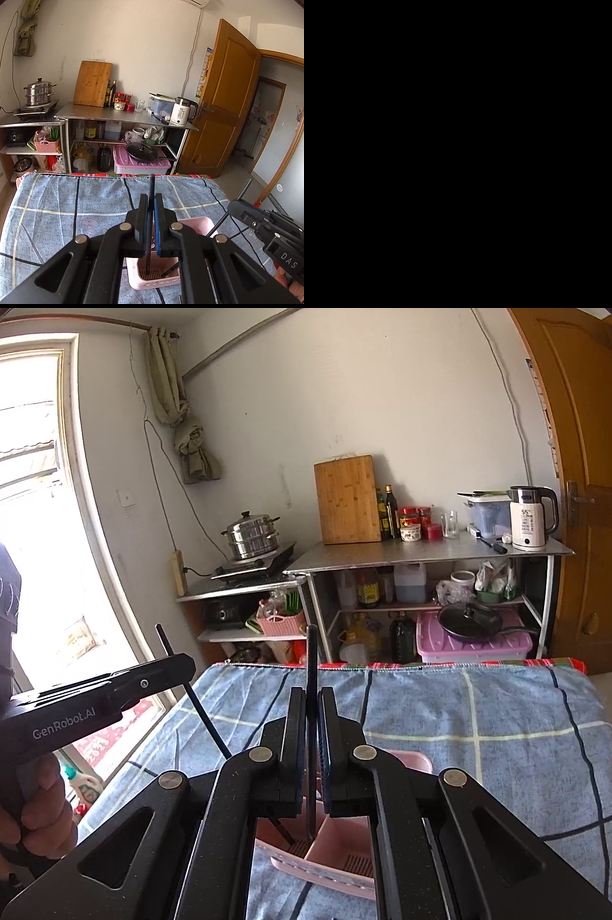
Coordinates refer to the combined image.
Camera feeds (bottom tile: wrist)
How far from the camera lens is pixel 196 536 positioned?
1.54m

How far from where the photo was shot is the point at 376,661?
1.57 meters

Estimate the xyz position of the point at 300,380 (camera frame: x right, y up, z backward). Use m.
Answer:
(-0.032, 1.247, -1.175)

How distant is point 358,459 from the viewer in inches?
49.82

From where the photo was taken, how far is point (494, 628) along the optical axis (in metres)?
1.03

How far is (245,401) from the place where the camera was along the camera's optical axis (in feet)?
4.28

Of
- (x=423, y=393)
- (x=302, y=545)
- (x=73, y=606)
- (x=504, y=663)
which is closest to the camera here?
(x=504, y=663)

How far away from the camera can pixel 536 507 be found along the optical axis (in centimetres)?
73.7

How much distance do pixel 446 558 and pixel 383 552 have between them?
0.29 meters

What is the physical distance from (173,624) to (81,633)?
2.87 metres

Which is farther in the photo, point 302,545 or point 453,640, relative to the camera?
point 302,545

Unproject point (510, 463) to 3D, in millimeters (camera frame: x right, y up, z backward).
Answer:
(999, 753, -1019)

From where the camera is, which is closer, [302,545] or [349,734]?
[349,734]

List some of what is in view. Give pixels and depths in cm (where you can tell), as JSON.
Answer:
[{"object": "pink utensil holder", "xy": [343, 831], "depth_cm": 19.5}, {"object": "bright window", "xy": [14, 506]}]

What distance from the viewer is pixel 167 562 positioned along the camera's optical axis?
1.36 meters

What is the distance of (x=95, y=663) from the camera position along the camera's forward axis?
106.07 inches

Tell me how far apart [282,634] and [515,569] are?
118.8 cm

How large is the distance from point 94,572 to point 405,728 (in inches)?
54.74
